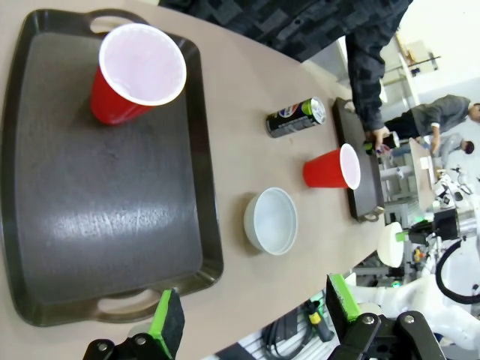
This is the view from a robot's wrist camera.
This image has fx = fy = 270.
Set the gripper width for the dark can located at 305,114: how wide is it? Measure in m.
0.048 m
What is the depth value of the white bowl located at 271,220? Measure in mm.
488 mm
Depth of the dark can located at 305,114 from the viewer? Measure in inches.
18.2 in
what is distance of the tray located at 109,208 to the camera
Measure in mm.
304 mm
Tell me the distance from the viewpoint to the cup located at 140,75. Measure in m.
0.297 m
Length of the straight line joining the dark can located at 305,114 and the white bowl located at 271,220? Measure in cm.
20.1 cm
